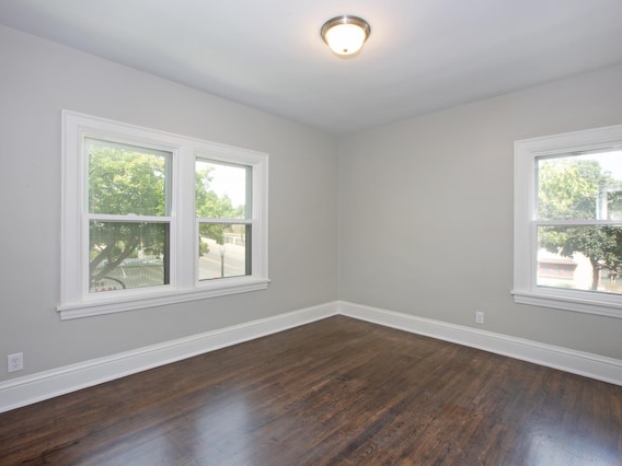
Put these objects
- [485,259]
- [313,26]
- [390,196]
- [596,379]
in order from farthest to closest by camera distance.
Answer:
1. [390,196]
2. [485,259]
3. [596,379]
4. [313,26]

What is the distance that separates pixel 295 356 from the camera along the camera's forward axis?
3.32m

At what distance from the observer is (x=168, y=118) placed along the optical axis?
318 centimetres

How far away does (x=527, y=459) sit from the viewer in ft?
5.93

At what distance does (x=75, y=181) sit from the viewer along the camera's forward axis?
267 cm

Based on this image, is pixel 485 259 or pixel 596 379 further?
pixel 485 259

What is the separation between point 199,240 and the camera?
3.50 m

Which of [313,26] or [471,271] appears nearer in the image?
[313,26]

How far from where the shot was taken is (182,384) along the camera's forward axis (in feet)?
8.93

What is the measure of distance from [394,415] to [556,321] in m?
1.94

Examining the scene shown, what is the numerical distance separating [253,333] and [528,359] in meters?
2.89

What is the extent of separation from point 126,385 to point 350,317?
2.90 m

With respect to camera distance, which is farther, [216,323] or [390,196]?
[390,196]

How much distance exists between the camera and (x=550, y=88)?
9.94 ft

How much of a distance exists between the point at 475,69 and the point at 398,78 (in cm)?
67

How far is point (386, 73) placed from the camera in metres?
2.95

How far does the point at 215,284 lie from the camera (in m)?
3.55

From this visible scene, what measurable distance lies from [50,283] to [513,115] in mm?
4424

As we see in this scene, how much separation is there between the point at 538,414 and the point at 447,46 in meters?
2.79

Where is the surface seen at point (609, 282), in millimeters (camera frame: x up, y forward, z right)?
(-439, 2797, 2635)

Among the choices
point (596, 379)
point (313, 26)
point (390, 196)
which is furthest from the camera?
point (390, 196)

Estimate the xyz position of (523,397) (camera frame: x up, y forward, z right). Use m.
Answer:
(-1.27, 2.47, 1.65)

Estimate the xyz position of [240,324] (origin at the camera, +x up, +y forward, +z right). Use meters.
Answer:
(-1.04, 3.76, -0.80)
